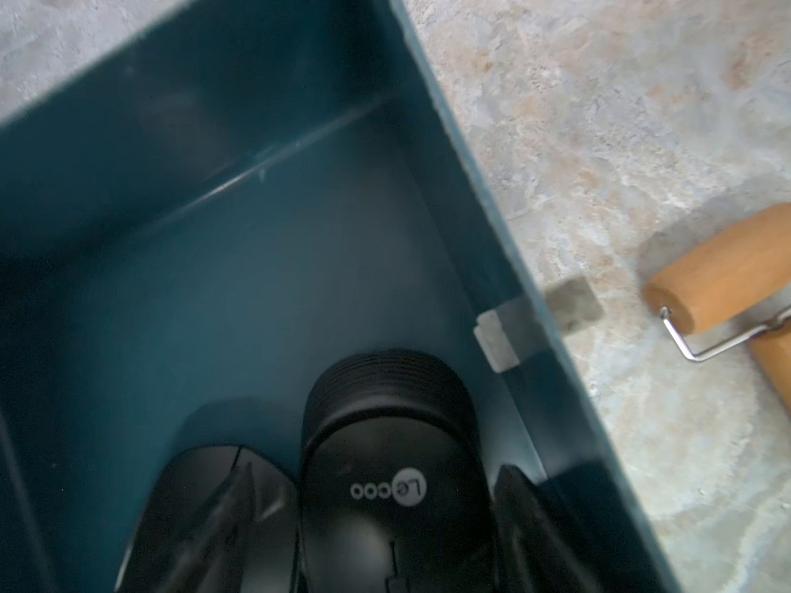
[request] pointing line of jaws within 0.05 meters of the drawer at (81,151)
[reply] no
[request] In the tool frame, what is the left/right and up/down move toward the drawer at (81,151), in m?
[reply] Move the gripper 0.09 meters to the left and 0.08 meters up.
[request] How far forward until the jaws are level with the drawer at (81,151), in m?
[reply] Around 0.05 meters to go.
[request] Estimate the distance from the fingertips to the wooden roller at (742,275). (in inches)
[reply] About 6 inches from the wooden roller at (742,275).
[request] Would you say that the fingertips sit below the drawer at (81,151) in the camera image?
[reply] Yes.
